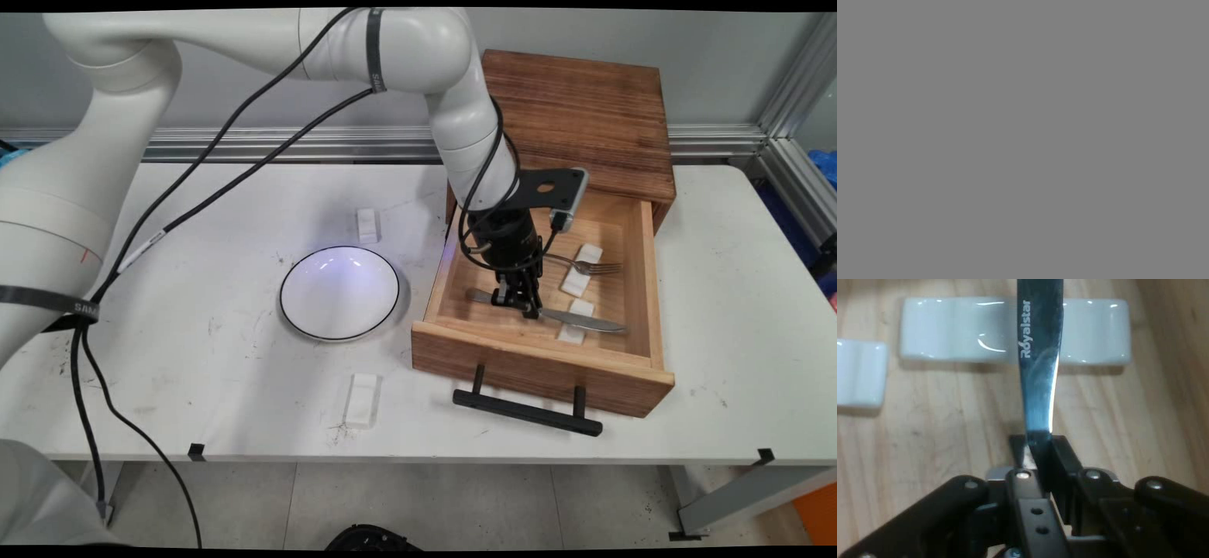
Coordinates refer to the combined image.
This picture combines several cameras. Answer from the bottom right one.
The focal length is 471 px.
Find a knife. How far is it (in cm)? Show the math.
Position in the image: (1038, 322)
Endpoints: (1017, 339), (1060, 339)
Size in the image = 1060 - 1017 = 43 px
Actual size ≈ 1.6 cm
Distance from the camera = focal length * actual size / size in the image = 471 * 1.6 / 43 = 17.5 cm
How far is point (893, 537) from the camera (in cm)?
10.6
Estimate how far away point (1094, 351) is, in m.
0.25
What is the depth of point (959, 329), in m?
0.25
